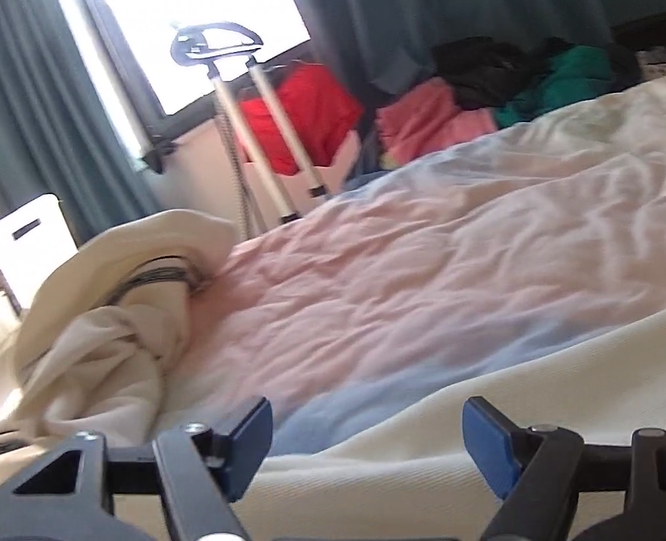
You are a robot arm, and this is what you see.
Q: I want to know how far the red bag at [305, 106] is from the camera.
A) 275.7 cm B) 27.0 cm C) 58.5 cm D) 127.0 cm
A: D
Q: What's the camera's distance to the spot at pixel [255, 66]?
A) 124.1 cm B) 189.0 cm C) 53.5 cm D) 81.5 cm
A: A
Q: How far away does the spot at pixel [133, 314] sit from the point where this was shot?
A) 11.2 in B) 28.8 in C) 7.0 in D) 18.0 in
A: D
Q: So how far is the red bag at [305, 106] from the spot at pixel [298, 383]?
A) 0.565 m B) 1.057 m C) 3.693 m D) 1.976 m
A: B
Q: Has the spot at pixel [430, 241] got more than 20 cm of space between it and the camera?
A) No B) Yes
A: B
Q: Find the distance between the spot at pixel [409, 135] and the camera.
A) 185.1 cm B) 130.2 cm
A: B
